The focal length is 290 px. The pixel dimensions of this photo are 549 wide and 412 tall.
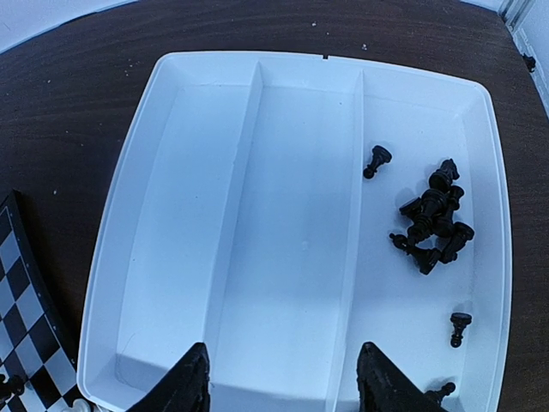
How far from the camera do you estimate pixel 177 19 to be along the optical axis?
0.925 feet

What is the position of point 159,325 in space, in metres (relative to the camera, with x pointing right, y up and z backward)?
(-0.085, -0.087, -0.184)

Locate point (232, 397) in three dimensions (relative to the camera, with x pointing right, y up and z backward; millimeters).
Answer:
(-32, -132, -166)

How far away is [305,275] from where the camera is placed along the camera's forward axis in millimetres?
189

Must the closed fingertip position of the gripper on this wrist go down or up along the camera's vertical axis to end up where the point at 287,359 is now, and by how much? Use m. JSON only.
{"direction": "down", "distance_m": 0.048}

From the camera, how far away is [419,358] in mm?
165

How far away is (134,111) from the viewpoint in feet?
0.800

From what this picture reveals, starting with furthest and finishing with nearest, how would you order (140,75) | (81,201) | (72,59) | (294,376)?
(72,59) > (140,75) > (81,201) > (294,376)

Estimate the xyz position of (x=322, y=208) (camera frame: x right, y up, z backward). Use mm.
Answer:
(31, -3, -201)

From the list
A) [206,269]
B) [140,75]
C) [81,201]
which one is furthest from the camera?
[140,75]

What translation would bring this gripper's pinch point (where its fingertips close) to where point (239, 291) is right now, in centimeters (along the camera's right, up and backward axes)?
(-2.8, -0.4, -9.6)

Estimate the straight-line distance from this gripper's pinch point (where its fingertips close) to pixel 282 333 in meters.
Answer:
0.092

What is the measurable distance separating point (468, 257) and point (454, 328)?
0.176 ft

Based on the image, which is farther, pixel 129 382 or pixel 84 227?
pixel 84 227

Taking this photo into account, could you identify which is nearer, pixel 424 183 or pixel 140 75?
pixel 424 183

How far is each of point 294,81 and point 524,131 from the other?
0.235 m

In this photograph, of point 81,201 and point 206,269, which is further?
point 81,201

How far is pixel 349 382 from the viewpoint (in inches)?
6.49

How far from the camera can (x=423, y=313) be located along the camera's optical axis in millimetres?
174

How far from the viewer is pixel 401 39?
0.823 ft

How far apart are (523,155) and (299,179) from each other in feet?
0.718

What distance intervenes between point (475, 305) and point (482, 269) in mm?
26

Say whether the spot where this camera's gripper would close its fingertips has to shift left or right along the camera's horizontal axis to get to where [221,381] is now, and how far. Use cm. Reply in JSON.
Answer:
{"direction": "left", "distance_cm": 4.1}

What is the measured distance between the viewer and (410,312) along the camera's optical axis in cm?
17.6

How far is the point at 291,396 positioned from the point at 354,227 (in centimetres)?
12.1

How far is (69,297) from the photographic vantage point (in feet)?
0.641

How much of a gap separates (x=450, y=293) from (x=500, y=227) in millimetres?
59
